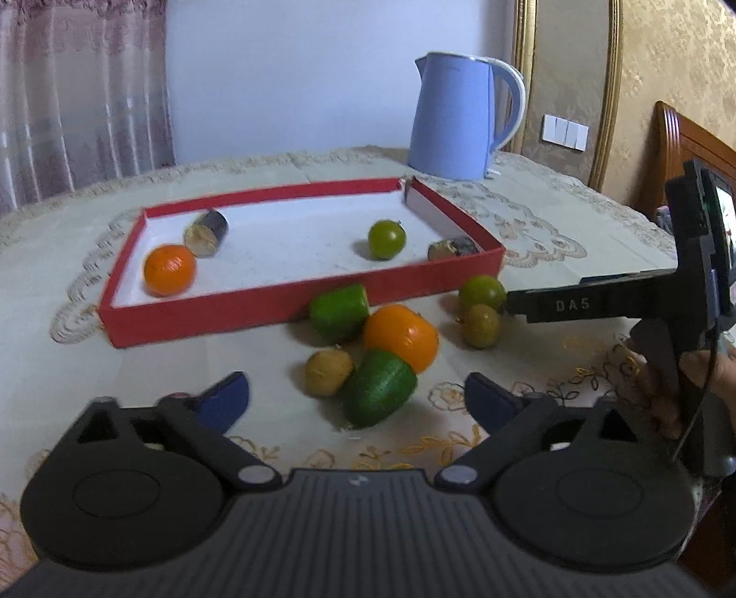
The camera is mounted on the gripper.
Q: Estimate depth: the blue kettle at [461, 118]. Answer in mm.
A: It's 509 mm away.
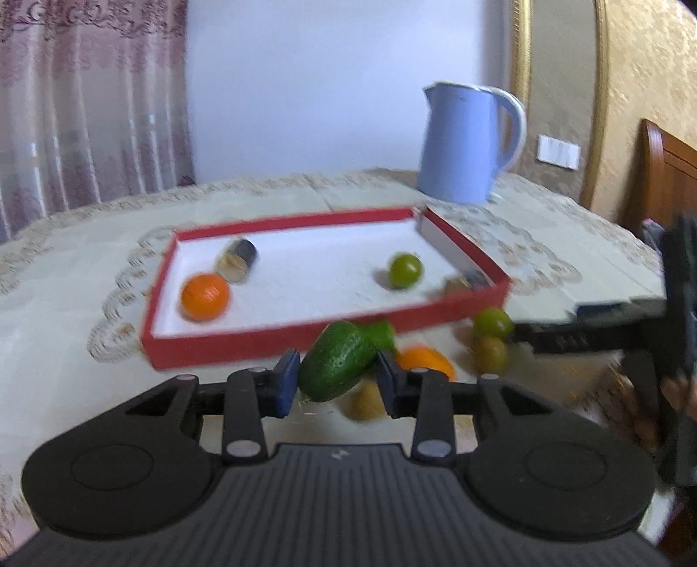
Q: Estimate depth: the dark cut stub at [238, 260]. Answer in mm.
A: It's 291 mm away.
